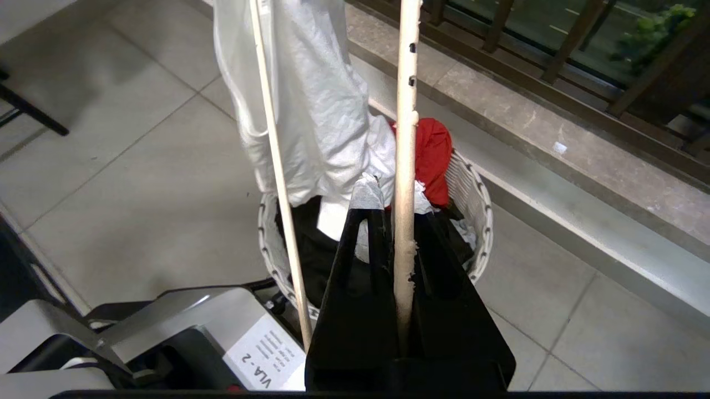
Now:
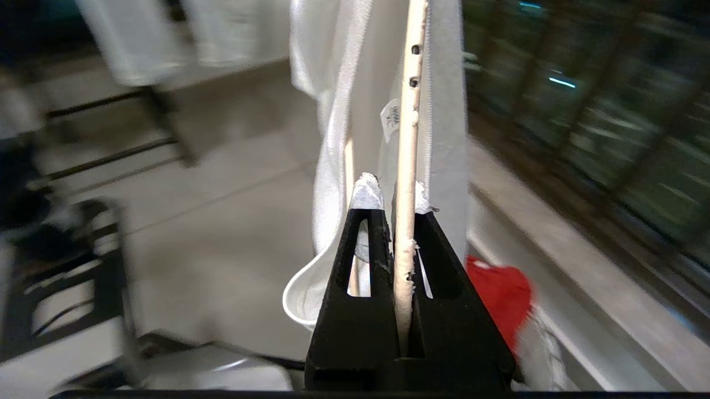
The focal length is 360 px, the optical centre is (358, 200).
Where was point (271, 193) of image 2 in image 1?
[171, 133]
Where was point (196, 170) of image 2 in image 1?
[76, 136]
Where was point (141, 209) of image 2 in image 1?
[28, 198]
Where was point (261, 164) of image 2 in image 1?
[148, 106]
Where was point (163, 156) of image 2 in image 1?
[27, 130]
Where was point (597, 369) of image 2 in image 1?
[516, 188]
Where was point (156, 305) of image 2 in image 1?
[95, 286]
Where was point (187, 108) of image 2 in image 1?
[23, 68]
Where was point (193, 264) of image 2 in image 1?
[117, 232]
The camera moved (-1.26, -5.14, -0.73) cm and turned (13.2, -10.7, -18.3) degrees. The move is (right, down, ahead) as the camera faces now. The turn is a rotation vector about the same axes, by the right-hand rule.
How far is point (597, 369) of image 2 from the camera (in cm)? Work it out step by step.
In image 1: (516, 188)
Lens distortion: small
Without the rotation = (516, 188) rotated by (-13.2, 10.7, 18.3) degrees = (592, 344)
Parallax in y = 344 − 369 = -25 px
Pixels from centre = 344 − 200 = 144 px
Depth = (focal length × move down − pixels from centre × move ahead) ÷ parallax = (360 × (-5.14) − 144 × (-0.73)) ÷ (-25) = (-1850.4 − (-105.12)) ÷ (-25) = -1745.28 ÷ (-25) = 69.8 cm
